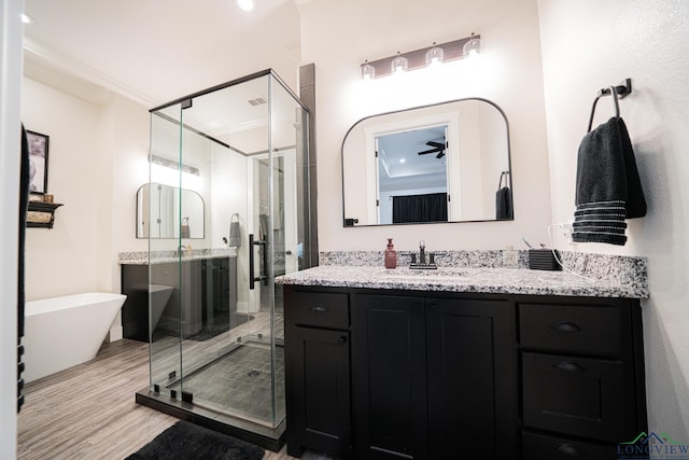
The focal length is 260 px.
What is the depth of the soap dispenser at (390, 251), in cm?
174.9
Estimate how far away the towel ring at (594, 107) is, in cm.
100.1
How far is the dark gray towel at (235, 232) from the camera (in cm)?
264.6
